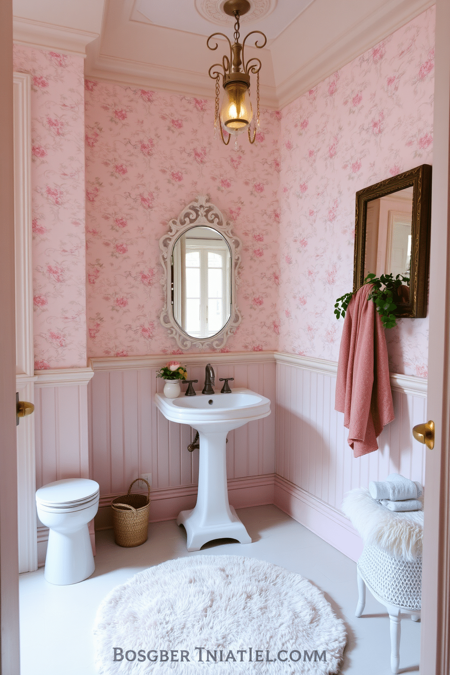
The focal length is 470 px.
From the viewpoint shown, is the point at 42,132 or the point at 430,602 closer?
the point at 430,602

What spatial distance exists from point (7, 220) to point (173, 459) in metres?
2.43

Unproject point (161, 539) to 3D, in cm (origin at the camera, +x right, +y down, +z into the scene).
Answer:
(-38, 120, 280)

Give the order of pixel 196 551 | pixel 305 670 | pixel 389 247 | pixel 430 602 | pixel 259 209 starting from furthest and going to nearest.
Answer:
pixel 259 209 > pixel 196 551 > pixel 389 247 > pixel 305 670 > pixel 430 602

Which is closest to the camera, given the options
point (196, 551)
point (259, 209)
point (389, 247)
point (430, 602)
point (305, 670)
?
point (430, 602)

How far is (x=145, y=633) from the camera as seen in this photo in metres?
1.89

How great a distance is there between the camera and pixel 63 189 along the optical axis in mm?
2455

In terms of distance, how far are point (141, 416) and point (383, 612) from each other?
1.69 m

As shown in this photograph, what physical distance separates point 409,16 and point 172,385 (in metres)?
2.21

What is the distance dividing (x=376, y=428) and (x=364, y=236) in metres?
0.95

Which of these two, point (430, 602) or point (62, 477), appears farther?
point (62, 477)

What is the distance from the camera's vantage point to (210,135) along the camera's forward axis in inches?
120

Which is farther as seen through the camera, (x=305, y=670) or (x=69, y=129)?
(x=69, y=129)

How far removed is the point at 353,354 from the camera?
2312 mm

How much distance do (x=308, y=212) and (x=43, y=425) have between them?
1981 mm

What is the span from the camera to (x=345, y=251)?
8.54ft

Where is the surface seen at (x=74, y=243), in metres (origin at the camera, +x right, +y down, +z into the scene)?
(-0.80, -0.50, 2.50)

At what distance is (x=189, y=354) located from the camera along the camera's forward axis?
3104 mm

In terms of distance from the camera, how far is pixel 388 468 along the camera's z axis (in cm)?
231

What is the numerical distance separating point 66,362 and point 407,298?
5.75 feet

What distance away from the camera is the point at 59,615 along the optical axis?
209cm

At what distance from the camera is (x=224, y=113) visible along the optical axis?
195 cm

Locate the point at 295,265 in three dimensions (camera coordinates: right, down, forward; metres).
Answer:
(0.46, -0.47, 3.10)
